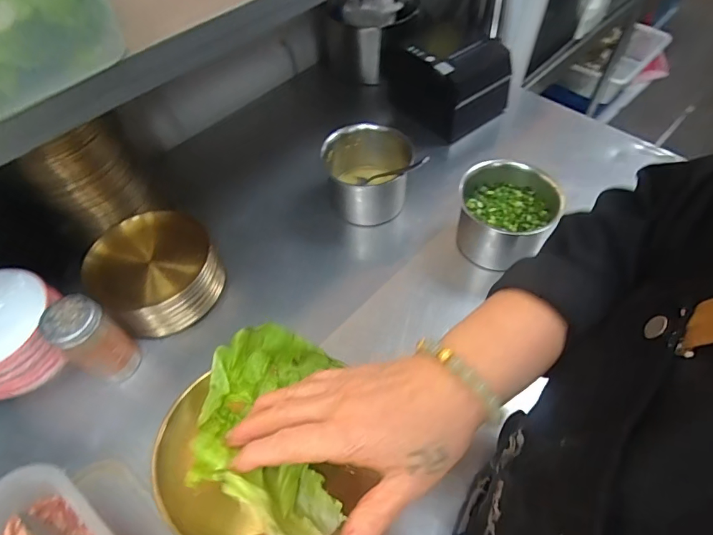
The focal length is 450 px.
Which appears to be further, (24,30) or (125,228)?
(125,228)

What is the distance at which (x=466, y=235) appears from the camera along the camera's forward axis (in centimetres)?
64.0

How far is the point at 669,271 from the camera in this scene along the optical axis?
243 mm

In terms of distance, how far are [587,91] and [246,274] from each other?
170.6 centimetres

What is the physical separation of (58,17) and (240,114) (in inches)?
22.76

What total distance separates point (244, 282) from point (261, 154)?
40.8cm

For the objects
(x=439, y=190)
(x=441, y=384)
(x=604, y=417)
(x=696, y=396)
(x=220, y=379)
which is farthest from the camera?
(x=439, y=190)

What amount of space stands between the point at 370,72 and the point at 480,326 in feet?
2.49

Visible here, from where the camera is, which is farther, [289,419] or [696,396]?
[289,419]

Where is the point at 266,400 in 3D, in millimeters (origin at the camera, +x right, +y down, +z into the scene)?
(-60, 89, 298)

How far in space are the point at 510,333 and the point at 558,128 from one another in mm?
655

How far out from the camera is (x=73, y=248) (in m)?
0.67

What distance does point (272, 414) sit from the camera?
27.7cm

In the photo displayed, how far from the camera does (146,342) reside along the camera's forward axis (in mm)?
604

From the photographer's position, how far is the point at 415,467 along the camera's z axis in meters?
0.24

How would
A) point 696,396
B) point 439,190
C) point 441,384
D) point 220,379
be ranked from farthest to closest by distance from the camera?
point 439,190 > point 220,379 > point 441,384 > point 696,396

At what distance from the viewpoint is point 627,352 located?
22.8 centimetres

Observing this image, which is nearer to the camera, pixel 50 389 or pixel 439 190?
pixel 50 389

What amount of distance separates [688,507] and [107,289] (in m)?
0.61

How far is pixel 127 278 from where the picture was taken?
59.6 centimetres

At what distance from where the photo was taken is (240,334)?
342mm

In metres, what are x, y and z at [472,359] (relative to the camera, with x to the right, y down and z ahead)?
(0.070, 0.055, 0.265)

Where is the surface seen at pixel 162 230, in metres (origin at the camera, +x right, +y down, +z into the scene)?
(-0.264, -0.051, 0.619)
